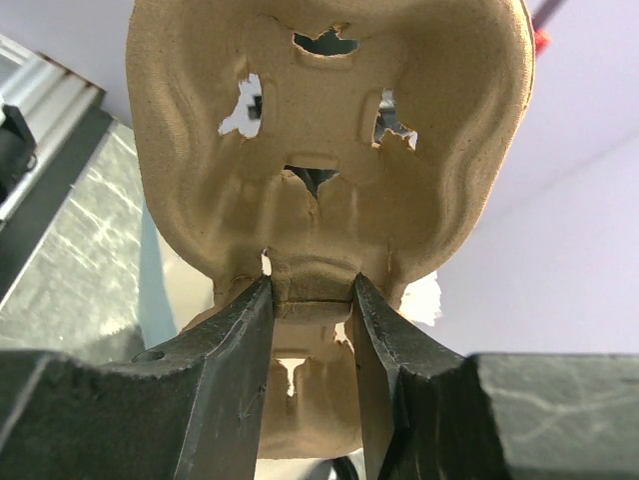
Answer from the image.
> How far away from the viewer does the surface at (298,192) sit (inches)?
5.6 inches
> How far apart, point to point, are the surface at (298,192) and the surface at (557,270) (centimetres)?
68.7 centimetres
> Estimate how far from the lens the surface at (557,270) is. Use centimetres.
68.4 centimetres
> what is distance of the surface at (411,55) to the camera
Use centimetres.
11.3 centimetres
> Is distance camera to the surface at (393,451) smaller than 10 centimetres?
yep
